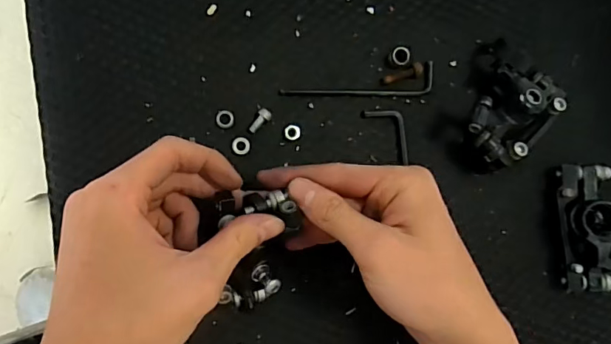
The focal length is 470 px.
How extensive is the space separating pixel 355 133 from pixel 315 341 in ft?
0.476

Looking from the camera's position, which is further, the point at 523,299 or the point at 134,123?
the point at 523,299

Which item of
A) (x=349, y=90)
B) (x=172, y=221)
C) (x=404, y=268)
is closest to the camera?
(x=404, y=268)

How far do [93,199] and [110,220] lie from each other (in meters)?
0.012

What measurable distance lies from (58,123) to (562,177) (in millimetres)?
345

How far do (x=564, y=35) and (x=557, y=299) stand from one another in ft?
0.622

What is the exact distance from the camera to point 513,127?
33.2cm

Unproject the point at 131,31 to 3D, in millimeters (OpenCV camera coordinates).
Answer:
(-116, -93, 302)

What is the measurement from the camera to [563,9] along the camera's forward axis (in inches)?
14.07

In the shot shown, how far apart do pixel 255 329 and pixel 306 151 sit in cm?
12.4

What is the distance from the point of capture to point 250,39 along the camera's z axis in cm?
31.7

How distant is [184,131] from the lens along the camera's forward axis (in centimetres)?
30.4

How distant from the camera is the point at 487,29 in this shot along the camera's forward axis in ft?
1.155

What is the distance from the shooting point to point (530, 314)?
341mm

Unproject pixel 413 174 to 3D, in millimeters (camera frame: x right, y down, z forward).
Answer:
(56, 2, 253)

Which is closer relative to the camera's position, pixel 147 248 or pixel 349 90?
pixel 147 248

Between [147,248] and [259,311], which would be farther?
[259,311]

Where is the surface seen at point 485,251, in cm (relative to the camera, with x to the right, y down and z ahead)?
(12.6, 5.6, 34.2)

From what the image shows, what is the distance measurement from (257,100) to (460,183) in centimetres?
15.7

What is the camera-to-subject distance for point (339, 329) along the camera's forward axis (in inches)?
12.48

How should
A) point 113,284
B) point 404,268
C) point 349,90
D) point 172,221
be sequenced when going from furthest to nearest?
1. point 349,90
2. point 172,221
3. point 404,268
4. point 113,284

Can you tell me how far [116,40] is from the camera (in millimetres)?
298

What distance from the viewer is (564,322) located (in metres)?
0.347
